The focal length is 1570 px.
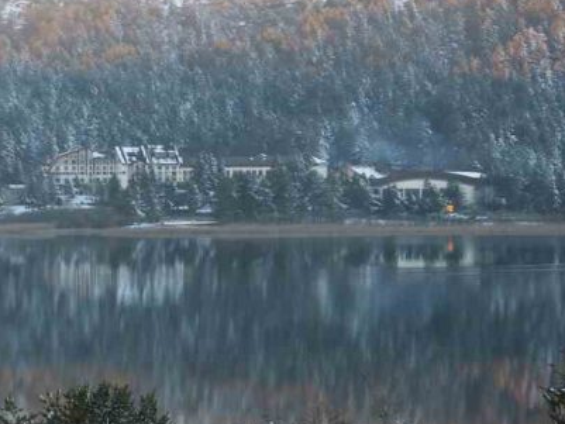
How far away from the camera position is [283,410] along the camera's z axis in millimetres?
54821

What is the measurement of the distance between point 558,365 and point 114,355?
69.1 feet

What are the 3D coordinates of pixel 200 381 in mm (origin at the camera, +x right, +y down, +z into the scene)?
(-3443, 7128, 66119)

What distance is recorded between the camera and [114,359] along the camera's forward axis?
7255 cm

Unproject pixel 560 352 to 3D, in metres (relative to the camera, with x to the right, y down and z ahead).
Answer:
(12.73, 6.47, 72.08)

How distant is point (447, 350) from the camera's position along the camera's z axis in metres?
77.1

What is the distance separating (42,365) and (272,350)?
12.2 metres

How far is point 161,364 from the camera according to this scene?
71.4m

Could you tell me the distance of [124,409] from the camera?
32.5 metres

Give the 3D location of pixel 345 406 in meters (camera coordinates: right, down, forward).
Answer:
(2.27, 6.97, 56.21)

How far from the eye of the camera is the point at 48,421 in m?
32.6

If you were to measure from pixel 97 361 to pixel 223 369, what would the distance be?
6015mm

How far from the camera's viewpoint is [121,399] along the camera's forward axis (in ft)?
107

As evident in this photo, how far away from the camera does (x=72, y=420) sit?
105 feet

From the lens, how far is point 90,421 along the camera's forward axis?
32154 millimetres
